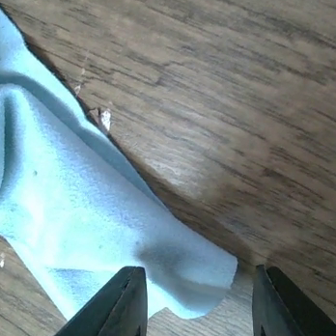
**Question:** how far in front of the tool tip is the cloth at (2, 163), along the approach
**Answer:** Looks like 1.8 centimeters.

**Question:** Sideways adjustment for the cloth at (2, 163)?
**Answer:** For the cloth at (2, 163): 5.4 centimeters left.

